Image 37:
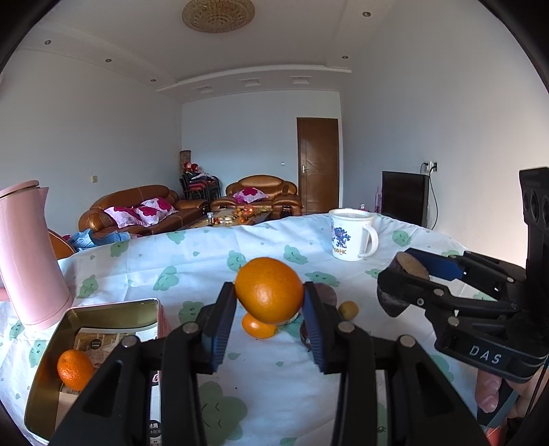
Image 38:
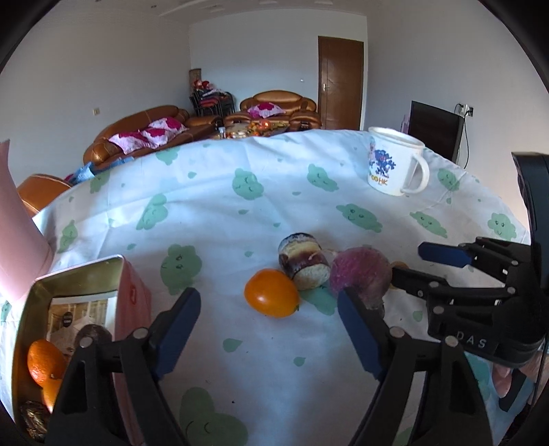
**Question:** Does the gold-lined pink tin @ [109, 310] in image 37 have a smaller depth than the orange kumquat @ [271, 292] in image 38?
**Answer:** No

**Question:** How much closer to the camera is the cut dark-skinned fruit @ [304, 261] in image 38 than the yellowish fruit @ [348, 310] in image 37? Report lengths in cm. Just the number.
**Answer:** 8.4

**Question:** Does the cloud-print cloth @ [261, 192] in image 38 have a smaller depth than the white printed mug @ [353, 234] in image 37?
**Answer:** Yes

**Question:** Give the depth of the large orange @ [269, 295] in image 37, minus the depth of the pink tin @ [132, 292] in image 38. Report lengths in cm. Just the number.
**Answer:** -3.3

